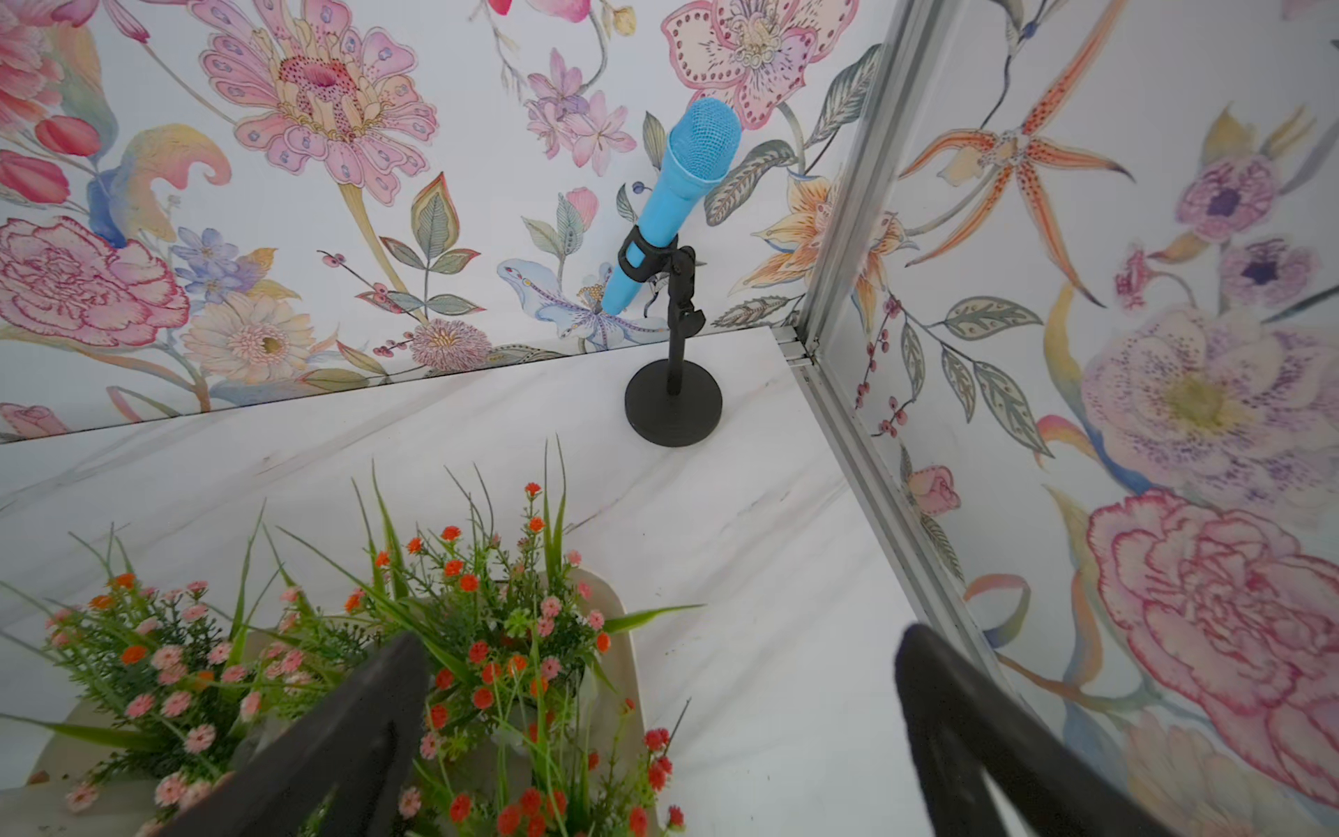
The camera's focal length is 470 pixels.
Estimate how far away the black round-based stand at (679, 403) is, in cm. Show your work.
True span: about 10.9 cm
Opposite edges: (625, 403), (722, 403)
Apparent span = 722 - 625 = 97 px
Distance from the camera = focal length * true span / apparent span = 470 * 10.9 / 97 = 52.8 cm
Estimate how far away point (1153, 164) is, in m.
0.27
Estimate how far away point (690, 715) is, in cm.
36.2
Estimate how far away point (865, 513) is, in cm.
48.1
